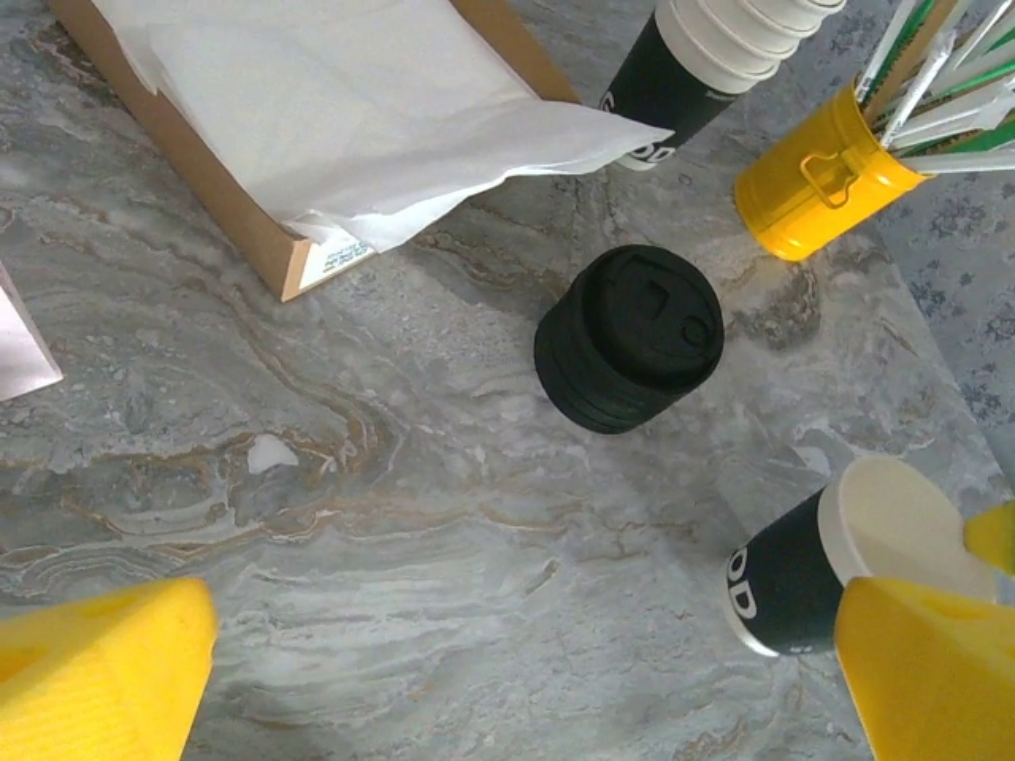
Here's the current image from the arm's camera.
If you stood in front of the camera looking at it, would the cup be on your right?
=> No.
Taking horizontal pixel position as a number rising toward the right, does the cup score lower than the round black lid?
=> No.
